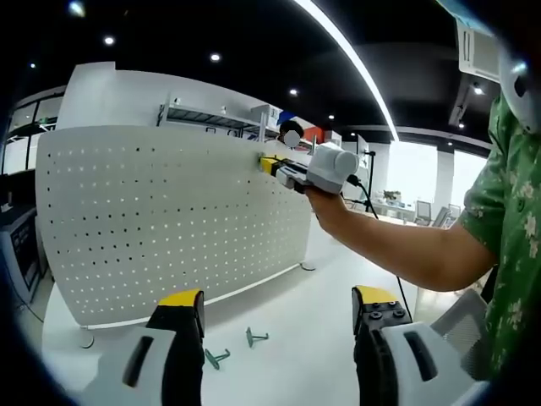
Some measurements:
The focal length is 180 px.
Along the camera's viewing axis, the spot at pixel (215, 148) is 309 mm out.
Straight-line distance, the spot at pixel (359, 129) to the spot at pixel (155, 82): 5314 mm.
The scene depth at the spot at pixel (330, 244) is 817 mm.
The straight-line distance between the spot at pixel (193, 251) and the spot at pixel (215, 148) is 202 mm.
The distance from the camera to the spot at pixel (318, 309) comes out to 374 mm.
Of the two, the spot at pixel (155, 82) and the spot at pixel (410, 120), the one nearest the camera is the spot at pixel (155, 82).
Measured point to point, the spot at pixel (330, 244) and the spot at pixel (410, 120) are 4613 mm apart.
